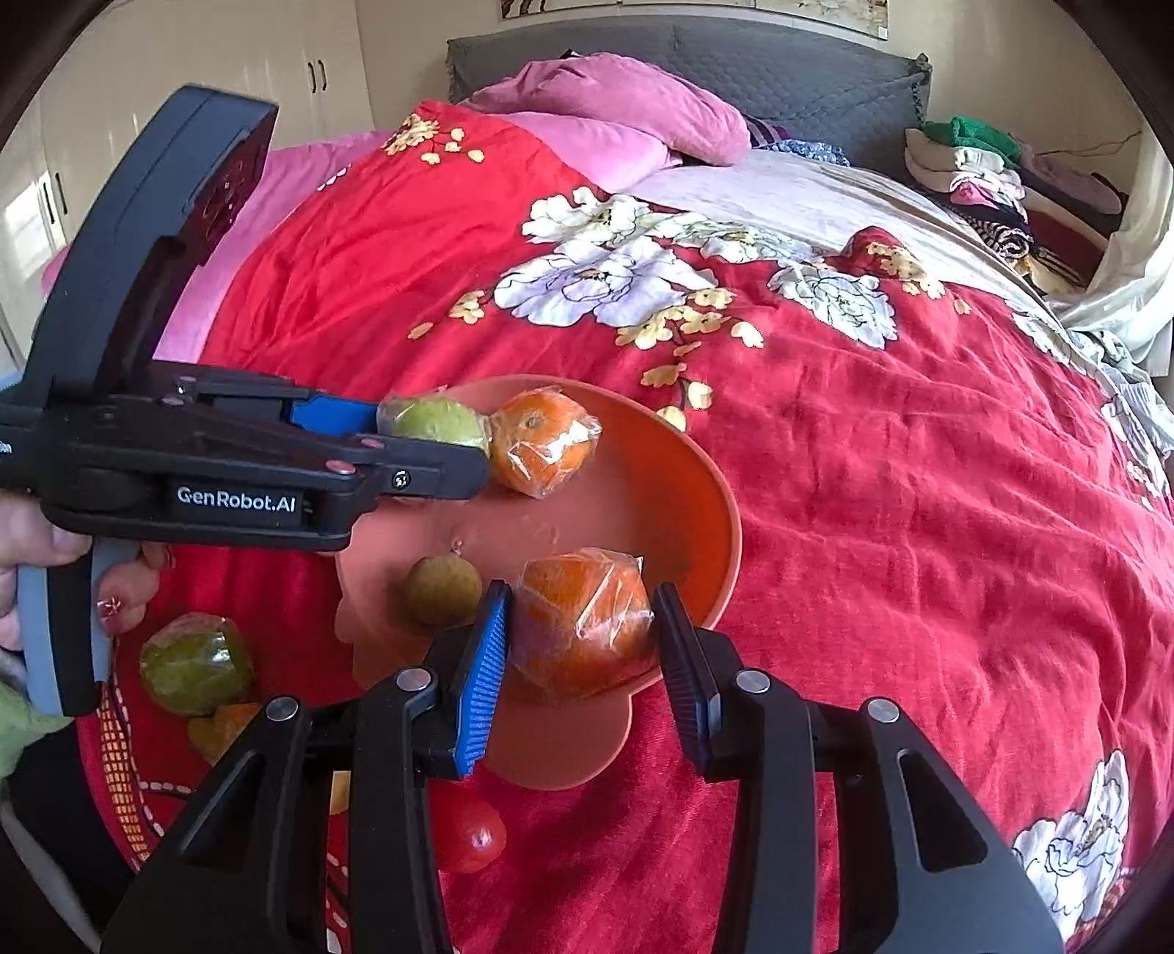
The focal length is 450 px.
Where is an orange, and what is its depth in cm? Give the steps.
Pixel: (544, 435)
Endpoints: (507, 402), (569, 476)
Apparent span = sqrt((569 - 507)^2 + (476 - 402)^2) = 97 px
Physical span: about 3.8 cm
Depth = focal length * physical span / apparent span = 450 * 3.8 / 97 = 17.6 cm
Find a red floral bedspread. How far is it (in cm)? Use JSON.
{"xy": [960, 541], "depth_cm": 13.8}
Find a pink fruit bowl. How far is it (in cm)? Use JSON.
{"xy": [650, 494], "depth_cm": 16.8}
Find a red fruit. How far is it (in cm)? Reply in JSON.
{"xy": [467, 826], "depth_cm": 9.4}
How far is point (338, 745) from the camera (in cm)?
6.2
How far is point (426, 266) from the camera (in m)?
0.347
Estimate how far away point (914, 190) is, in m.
1.044
